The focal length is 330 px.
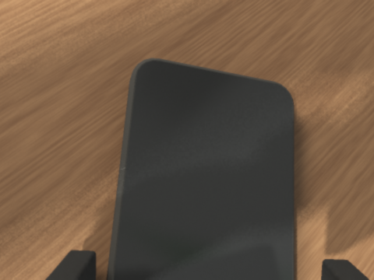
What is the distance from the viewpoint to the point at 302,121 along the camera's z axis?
16.5cm

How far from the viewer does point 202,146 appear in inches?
5.42

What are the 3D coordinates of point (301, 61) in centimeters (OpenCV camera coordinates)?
(6.0, -4.1, 17.2)

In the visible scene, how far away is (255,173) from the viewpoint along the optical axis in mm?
142

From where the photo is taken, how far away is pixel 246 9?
0.17 meters

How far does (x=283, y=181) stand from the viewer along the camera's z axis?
0.478 ft

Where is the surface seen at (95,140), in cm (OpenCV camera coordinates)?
(-3.7, 0.0, 13.3)

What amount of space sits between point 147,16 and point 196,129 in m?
0.06

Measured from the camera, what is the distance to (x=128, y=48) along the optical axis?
14.5 centimetres

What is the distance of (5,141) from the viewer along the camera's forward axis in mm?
124

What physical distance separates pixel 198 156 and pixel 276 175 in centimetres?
3.7

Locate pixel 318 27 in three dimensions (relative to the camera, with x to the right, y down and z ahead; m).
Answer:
(0.071, -0.061, 0.180)

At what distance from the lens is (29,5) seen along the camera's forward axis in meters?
0.14

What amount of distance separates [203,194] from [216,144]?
22mm

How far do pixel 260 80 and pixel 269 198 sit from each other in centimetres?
5.4

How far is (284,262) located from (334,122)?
0.252 feet

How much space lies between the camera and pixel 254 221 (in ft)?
0.45

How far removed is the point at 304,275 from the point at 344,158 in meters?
0.06
